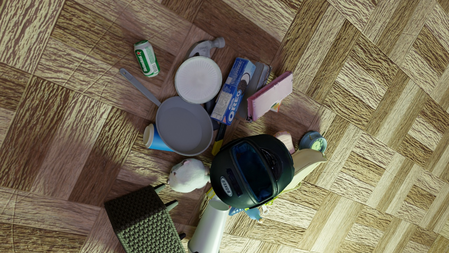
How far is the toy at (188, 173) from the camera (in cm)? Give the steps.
Opposite edges: (167, 180), (210, 180)
True span ≈ 15.3 cm
Span in the image = 210 - 167 = 43 px
Focal length ≈ 320 px
Depth = focal length * true span / span in the image = 320 * 15.3 / 43 = 113.9 cm
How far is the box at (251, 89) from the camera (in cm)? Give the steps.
Opposite edges: (264, 63), (243, 120)
True span ≈ 21.5 cm
Span in the image = sqrt((264 - 243)^2 + (120 - 63)^2) = 61 px
Depth = focal length * true span / span in the image = 320 * 21.5 / 61 = 112.8 cm
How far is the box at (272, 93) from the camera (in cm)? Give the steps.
Opposite edges: (247, 111), (292, 78)
True span ≈ 19.6 cm
Span in the image = sqrt((292 - 247)^2 + (111 - 78)^2) = 56 px
Depth = focal length * true span / span in the image = 320 * 19.6 / 56 = 112.0 cm
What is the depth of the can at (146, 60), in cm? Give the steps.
Opposite edges: (140, 41), (153, 76)
True span ≈ 11.2 cm
Span in the image = sqrt((153 - 140)^2 + (76 - 41)^2) = 37 px
Depth = focal length * true span / span in the image = 320 * 11.2 / 37 = 96.9 cm
